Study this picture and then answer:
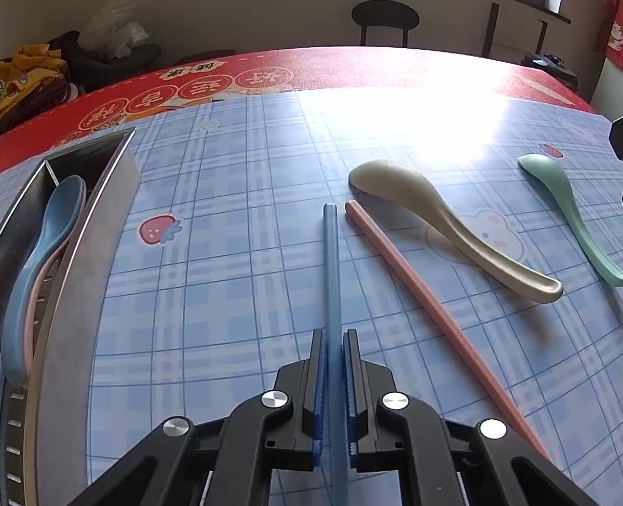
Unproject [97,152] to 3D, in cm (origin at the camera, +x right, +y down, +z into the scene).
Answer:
(-15.6, -7.2, 18.6)

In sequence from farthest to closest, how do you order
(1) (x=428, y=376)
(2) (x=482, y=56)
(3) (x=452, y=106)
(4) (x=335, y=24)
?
1. (2) (x=482, y=56)
2. (4) (x=335, y=24)
3. (3) (x=452, y=106)
4. (1) (x=428, y=376)

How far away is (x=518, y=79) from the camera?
1.301 ft

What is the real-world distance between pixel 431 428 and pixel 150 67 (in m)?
1.146

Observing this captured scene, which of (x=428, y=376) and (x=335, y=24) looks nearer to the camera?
(x=428, y=376)

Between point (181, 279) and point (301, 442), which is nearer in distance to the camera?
point (301, 442)

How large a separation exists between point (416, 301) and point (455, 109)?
0.243m

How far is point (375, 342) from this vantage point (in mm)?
129

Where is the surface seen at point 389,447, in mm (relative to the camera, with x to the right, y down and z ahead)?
(18, 46, 64)

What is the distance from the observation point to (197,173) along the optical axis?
0.694 feet

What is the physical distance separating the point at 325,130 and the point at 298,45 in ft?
3.279

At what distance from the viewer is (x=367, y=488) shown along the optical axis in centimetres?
9.1

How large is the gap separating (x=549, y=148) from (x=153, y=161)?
0.365 m

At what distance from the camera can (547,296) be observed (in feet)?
0.402

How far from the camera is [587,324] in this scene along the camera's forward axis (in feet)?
0.405

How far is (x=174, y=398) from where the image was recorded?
4.48 inches

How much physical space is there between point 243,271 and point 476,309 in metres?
0.115

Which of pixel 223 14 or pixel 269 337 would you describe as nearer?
pixel 269 337

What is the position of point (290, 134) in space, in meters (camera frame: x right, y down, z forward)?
(-0.017, -0.094, 0.241)

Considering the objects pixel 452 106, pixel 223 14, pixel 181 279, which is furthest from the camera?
pixel 223 14

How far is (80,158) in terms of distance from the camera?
0.608ft

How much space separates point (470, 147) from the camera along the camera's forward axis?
23.2cm

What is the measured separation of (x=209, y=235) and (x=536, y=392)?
184 millimetres
